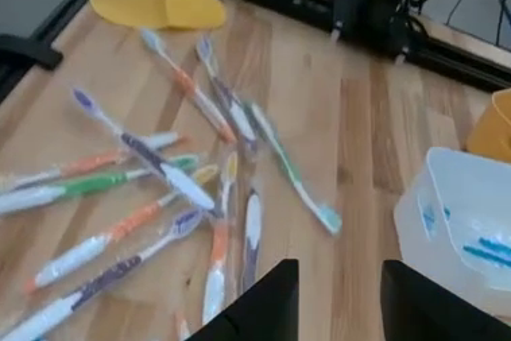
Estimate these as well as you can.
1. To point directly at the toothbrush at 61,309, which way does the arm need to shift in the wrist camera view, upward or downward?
down
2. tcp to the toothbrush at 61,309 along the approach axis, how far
~151 millimeters
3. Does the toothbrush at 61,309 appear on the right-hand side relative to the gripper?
no
